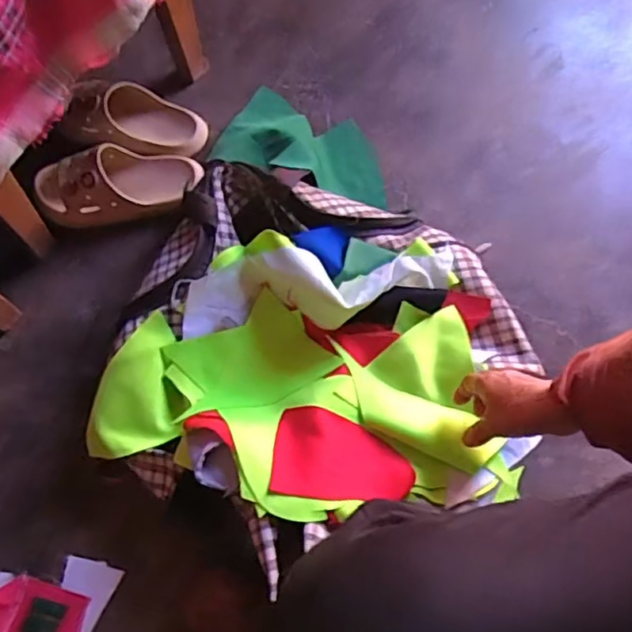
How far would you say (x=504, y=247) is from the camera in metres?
0.807

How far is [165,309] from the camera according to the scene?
27.71 inches

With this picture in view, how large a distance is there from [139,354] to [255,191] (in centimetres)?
25.2

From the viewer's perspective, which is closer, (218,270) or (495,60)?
(218,270)

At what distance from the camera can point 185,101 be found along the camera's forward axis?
902 millimetres

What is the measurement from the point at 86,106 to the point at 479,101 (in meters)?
0.557

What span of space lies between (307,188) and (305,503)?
0.367m

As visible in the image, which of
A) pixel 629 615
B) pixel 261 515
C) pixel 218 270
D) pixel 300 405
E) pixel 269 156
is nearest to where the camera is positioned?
pixel 629 615

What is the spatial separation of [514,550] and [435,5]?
2.946 ft

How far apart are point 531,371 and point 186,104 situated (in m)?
0.606

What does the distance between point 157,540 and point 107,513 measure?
0.064 meters

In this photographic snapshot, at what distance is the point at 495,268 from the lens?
0.790 meters

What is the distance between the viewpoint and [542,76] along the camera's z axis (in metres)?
0.910

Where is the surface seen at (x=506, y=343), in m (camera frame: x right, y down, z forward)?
(0.219, 0.031, 0.704)

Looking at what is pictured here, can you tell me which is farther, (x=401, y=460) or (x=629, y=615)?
(x=401, y=460)

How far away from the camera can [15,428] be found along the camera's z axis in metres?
0.722

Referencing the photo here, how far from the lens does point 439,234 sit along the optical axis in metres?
0.767

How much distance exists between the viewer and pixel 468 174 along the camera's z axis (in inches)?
33.54

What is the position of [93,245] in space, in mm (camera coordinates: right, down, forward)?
(-292, -93, 805)

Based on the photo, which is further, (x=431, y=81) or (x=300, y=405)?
(x=431, y=81)

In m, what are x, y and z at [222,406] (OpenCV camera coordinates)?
(-0.101, 0.098, 0.663)

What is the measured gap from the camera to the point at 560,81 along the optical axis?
901 mm

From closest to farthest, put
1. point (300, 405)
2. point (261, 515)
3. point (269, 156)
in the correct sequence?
point (261, 515) < point (300, 405) < point (269, 156)
